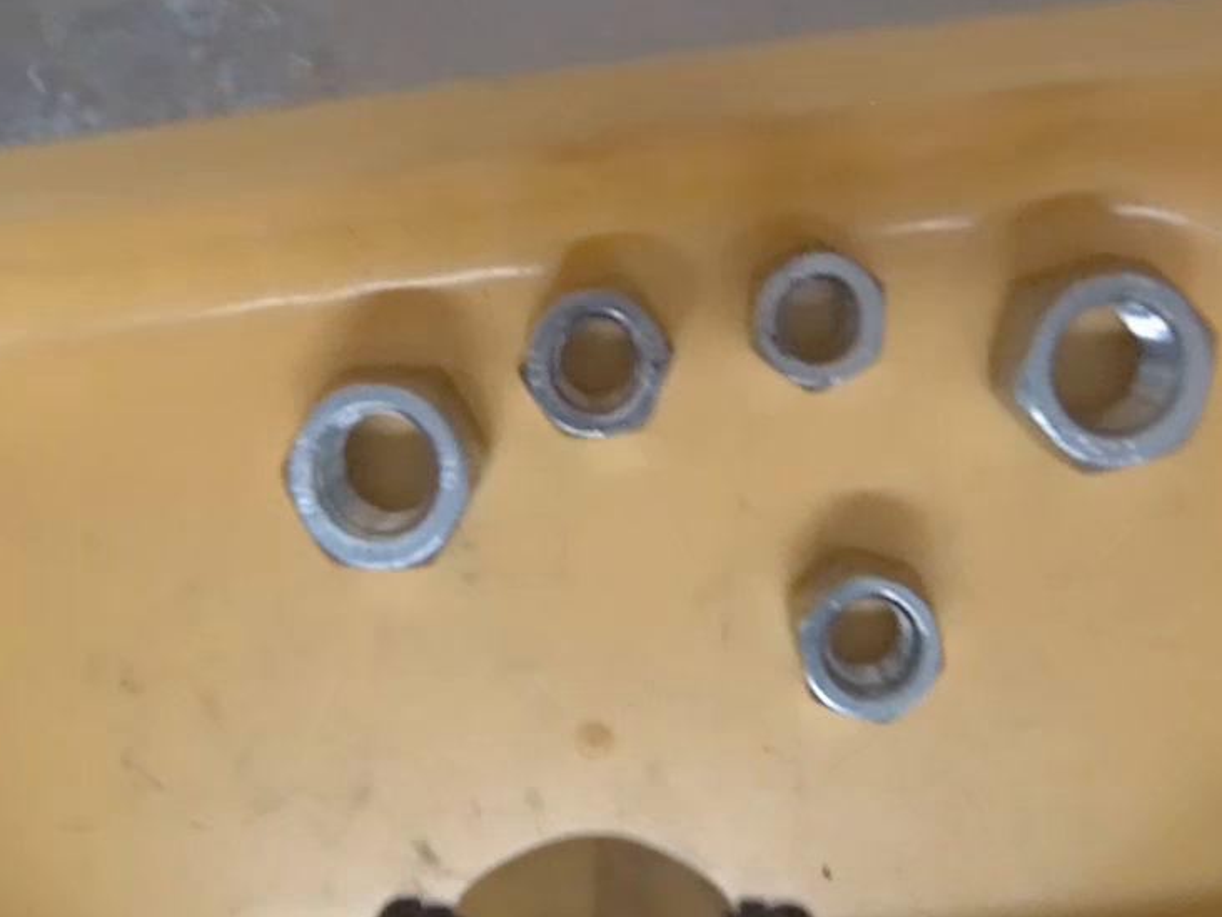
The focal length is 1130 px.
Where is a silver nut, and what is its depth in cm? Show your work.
Position in the image: (1109, 341)
Endpoints: (997, 366), (1212, 366)
Size in the image = 1212 - 997 = 215 px
Real size ≈ 2.7 cm
Distance from the camera = focal length × real size / size in the image = 1130 × 2.7 / 215 = 14.2 cm
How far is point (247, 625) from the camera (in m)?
0.166
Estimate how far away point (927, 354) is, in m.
0.156
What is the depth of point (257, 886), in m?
0.170
